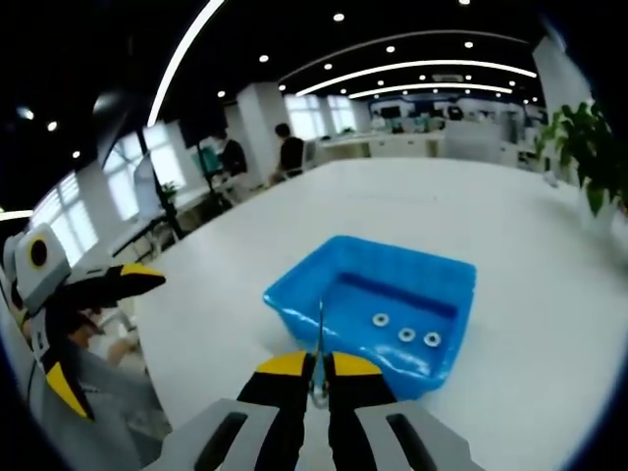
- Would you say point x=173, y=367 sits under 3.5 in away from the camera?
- Nope.
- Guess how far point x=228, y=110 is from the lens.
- Point x=228, y=110 sits about 327.9 cm away.
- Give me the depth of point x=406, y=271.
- 20.1 cm, roughly.
